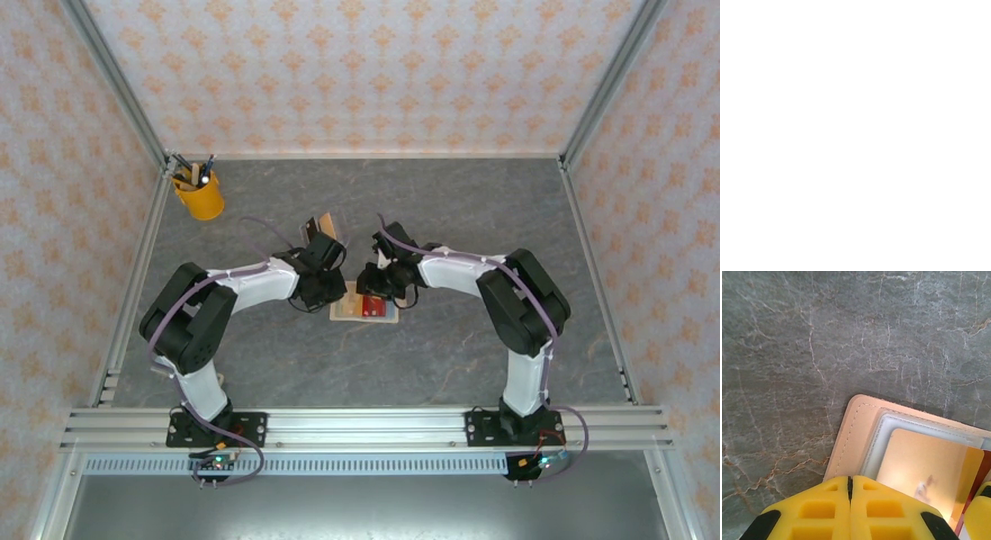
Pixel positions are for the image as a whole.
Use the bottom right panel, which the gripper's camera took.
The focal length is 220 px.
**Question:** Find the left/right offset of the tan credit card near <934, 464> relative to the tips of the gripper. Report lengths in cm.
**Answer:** Right: 4.0 centimeters

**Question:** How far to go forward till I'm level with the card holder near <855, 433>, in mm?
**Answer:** 6 millimeters

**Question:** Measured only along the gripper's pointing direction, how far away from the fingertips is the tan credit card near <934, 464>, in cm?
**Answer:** 1.4 centimeters

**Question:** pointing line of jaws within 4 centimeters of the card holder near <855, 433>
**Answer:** Yep

